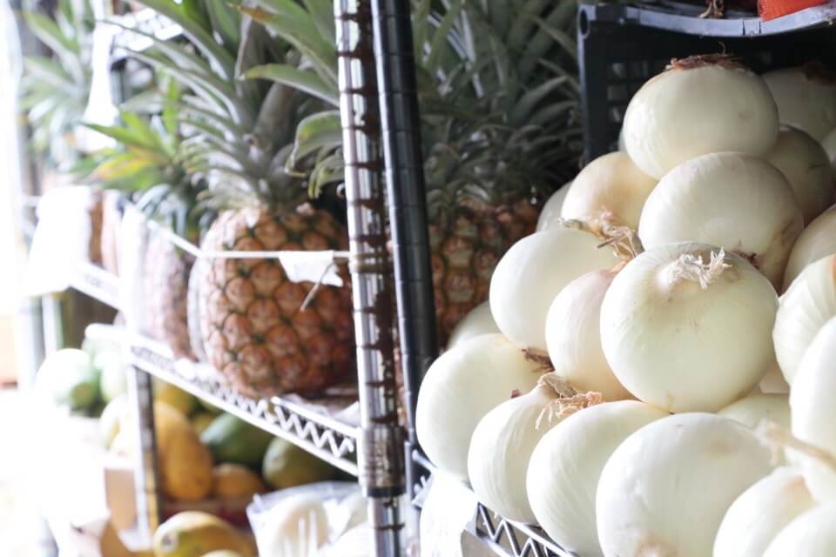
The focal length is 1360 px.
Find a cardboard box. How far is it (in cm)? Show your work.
Position in the image: (120, 492)
Edges: (116, 454), (124, 529)
Size in pixels = √((124 - 116)² + (529 - 454)²) = 75 px
Real size ≈ 8.7 cm
Depth = focal length · real size / size in pixels = 1360 · 8.7 / 75 = 157.8 cm
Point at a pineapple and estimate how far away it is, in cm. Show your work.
Position in the image: (159, 203)
Edges: (138, 117), (178, 357)
Size in pixels = √((178 - 138)² + (357 - 117)²) = 243 px
Real size ≈ 26.8 cm
Depth = focal length · real size / size in pixels = 1360 · 26.8 / 243 = 150.0 cm
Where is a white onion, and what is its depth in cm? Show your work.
Position in the image: (688, 326)
Edges: (601, 323), (770, 330)
Size in pixels = √((770 - 601)² + (330 - 323)²) = 169 px
Real size ≈ 10.3 cm
Depth = focal length · real size / size in pixels = 1360 · 10.3 / 169 = 82.9 cm
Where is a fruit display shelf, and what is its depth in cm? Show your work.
Position in the image: (259, 412)
Edges: (71, 284), (356, 456)
Size in pixels = √((356 - 71)² + (456 - 284)²) = 333 px
Real size ≈ 31.3 cm
Depth = focal length · real size / size in pixels = 1360 · 31.3 / 333 = 127.8 cm
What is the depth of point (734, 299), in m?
0.822
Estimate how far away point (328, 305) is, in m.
1.278
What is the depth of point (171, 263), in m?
1.432
